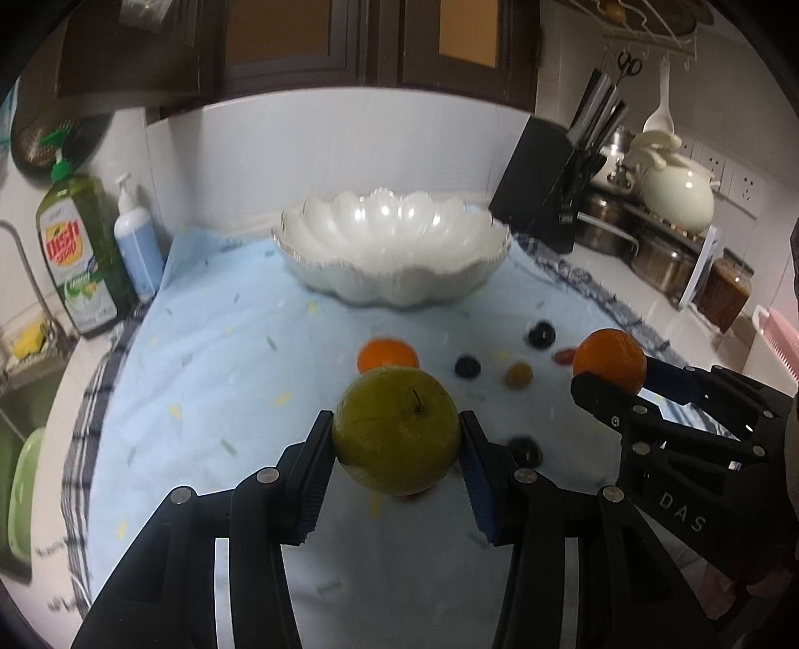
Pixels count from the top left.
<question>If the orange at (611, 354) and the green apple were packed in a box in reverse order from how the photo shows them, which side would the green apple be on, right or left?
1: left
2: right</question>
<answer>2</answer>
<question>Would the light blue cloth at (237, 357) mostly fit inside a crop of the image's right half?
1: yes
2: no</question>
<answer>2</answer>
<question>If the green apple and the orange at (611, 354) exchange spots in this image, where does the orange at (611, 354) sit relative to the green apple, right or left?
1: right
2: left</question>
<answer>2</answer>
